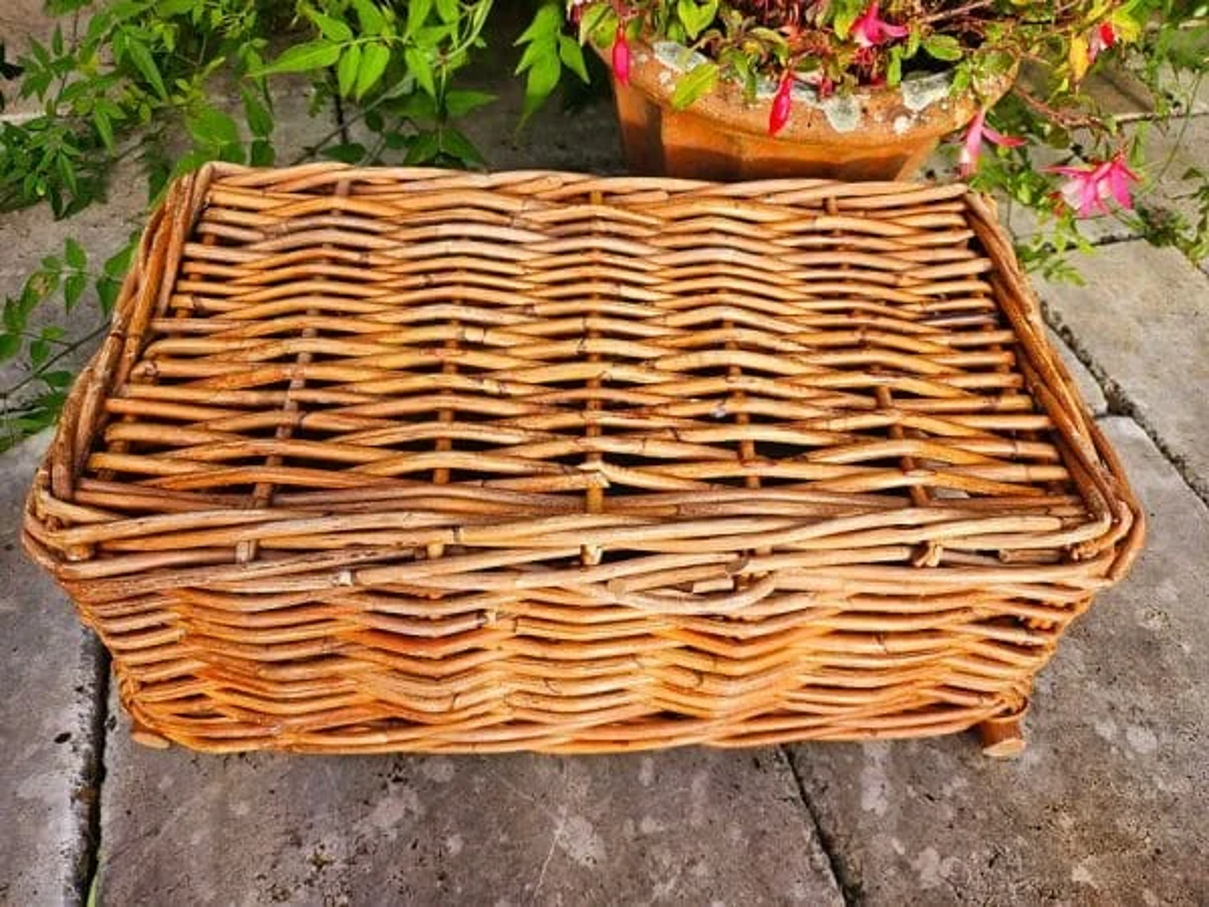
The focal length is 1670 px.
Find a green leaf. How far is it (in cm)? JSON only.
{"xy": [303, 59], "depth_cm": 96.8}
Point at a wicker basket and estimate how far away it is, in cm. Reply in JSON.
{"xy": [573, 462], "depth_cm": 84.1}
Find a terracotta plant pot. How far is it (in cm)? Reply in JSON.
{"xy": [800, 144], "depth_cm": 99.1}
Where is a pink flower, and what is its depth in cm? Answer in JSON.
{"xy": [1097, 186], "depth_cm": 98.2}
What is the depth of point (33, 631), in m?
0.990
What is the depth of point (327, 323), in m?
0.885
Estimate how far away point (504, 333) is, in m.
0.887
